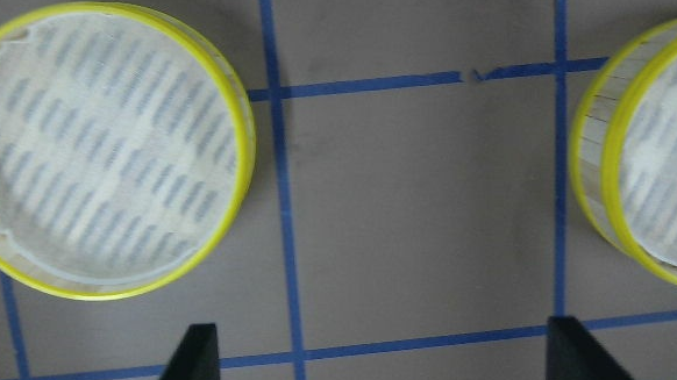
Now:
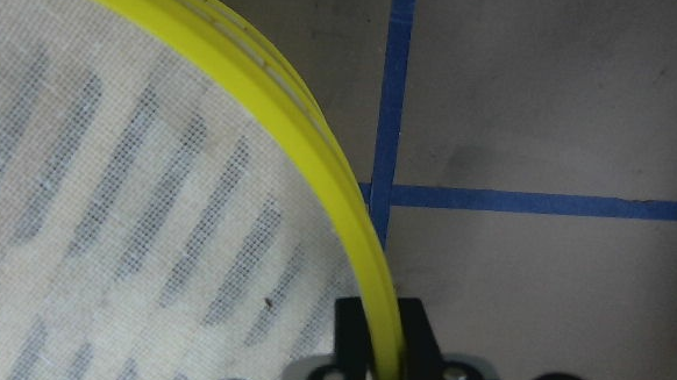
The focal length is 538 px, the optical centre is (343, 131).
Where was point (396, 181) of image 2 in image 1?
[281, 85]
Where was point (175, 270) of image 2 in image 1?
[154, 116]
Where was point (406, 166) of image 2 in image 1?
[286, 76]
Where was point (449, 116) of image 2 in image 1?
[303, 44]
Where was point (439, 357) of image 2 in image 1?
on the gripper
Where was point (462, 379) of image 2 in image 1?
on the gripper
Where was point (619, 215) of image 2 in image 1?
[418, 85]
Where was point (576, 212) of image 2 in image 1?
[391, 87]
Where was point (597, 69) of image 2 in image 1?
[380, 3]
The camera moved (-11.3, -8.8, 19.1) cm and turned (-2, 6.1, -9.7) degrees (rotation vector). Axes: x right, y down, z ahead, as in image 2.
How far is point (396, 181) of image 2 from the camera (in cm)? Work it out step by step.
In image 1: (281, 85)
Lens distortion: small
With the camera's turn undone = (281, 85) rotated by (2, -6.1, 9.7) degrees = (232, 50)
Shift in x = 232 - 396 = -164 px
Pixels from centre = 232 - 343 = -111 px
Depth = (focal length * move right - pixels from centre * move ahead) / shift = (538 * (-11.3) - (-111) * 19.1) / (-164) = (-6079.4 - (-2120.1)) / (-164) = -3959.3 / (-164) = 24.1 cm
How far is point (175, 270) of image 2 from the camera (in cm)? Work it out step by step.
In image 1: (154, 116)
Lens distortion: small
With the camera's turn undone = (154, 116) rotated by (2, -6.1, 9.7) degrees = (94, 58)
Shift in y = 58 - 270 = -212 px
Pixels from centre = 58 - 131 = -73 px
Depth = (focal length * move down - pixels from centre * move ahead) / shift = (538 * (-8.8) - (-73) * 19.1) / (-212) = (-4734.4 - (-1394.3)) / (-212) = -3340.1 / (-212) = 15.8 cm
